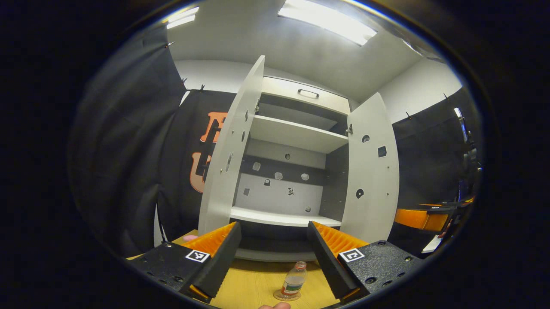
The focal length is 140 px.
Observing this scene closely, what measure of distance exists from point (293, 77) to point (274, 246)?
9.063 feet

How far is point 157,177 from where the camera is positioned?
83.1 cm

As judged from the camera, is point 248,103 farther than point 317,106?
No

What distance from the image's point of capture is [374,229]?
11.82 inches

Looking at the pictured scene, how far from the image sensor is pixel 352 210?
0.449 m

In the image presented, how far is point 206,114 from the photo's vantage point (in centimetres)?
116.2

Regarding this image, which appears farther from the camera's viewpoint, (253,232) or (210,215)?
(253,232)

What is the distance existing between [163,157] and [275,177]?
3.248 feet

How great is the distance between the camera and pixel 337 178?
649mm

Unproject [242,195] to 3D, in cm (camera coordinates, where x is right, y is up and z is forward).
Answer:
(-17.7, -24.5, 71.4)

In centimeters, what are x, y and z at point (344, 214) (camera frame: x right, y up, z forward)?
(30.1, -28.2, 48.9)

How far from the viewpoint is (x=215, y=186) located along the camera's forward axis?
23.0cm

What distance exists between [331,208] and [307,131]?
0.460 m

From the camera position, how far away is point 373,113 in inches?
17.73

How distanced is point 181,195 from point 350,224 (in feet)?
3.979

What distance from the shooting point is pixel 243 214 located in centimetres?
52.2

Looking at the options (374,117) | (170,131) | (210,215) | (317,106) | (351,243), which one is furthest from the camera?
(170,131)

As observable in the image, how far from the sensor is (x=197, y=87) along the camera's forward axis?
132.7 centimetres

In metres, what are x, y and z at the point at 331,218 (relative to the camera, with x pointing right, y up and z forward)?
(0.289, -0.355, 0.588)

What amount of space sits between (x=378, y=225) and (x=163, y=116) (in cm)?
153.8

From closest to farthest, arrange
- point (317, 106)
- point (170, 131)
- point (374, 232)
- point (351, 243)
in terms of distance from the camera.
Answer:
point (351, 243) → point (374, 232) → point (317, 106) → point (170, 131)

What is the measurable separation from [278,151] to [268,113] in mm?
273
